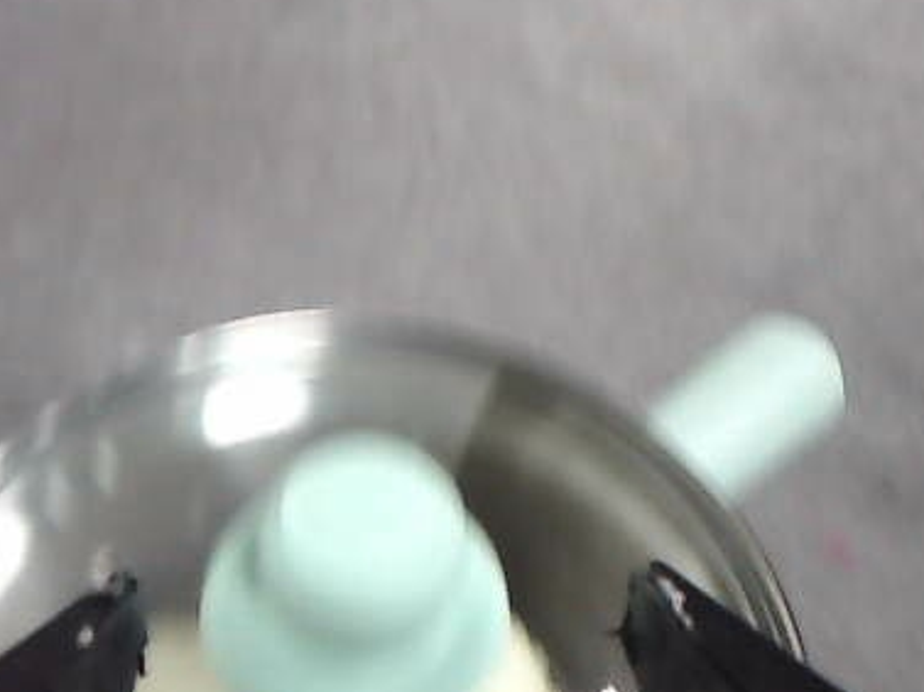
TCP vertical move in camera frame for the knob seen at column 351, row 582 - down
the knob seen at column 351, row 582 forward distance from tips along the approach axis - 2 centimetres
